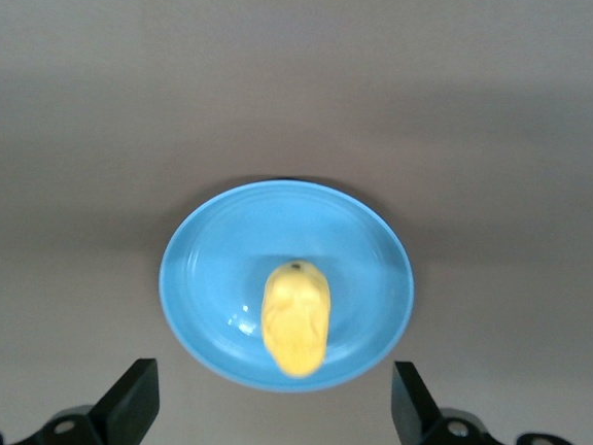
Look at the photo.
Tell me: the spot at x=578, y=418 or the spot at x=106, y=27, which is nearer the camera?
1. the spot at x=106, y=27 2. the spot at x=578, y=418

1

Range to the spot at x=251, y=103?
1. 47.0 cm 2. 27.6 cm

2

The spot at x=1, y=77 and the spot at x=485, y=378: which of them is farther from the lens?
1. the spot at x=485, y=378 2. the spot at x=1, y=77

1

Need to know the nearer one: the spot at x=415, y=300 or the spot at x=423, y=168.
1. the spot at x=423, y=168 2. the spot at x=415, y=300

1

